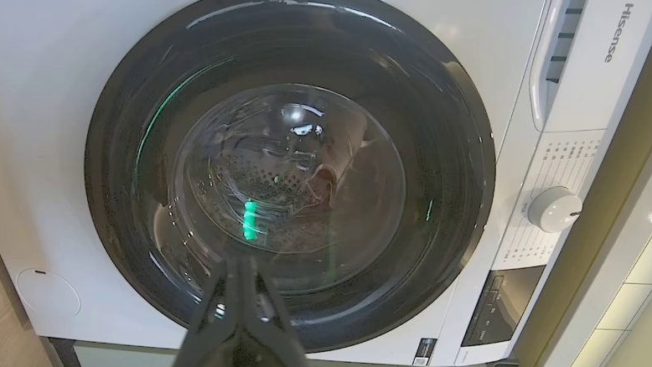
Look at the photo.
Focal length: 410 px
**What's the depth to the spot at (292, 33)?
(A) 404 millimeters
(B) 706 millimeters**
A

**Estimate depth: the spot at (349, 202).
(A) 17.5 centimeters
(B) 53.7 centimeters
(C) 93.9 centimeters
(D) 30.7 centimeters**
B

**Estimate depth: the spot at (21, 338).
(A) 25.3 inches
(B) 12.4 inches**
A

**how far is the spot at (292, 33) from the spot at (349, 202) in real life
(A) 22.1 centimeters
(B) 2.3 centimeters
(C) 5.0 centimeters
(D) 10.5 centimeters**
A

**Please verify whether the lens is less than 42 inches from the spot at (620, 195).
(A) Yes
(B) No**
A

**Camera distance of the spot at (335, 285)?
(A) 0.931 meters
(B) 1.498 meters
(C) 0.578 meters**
C

